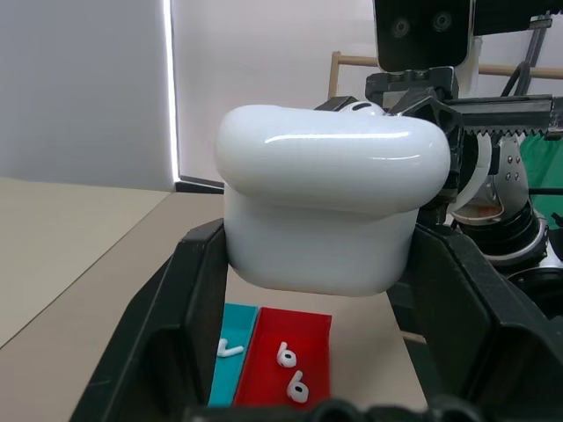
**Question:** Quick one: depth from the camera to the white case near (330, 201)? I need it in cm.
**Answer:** 7.7 cm

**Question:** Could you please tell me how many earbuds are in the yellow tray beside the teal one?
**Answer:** That tray is red; it holds two earbuds.

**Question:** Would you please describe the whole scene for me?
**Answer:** A glossy white rounded case is held up between two dark gripper fingers above a beige table. Below it are a red tray and a teal tray holding small white earbuds. Robotic equipment stands on the right, with pale panels in the background.

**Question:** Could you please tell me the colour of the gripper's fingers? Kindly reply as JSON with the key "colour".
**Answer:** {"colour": "black"}

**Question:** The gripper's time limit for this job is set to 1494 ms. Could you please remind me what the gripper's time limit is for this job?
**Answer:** 1494 ms

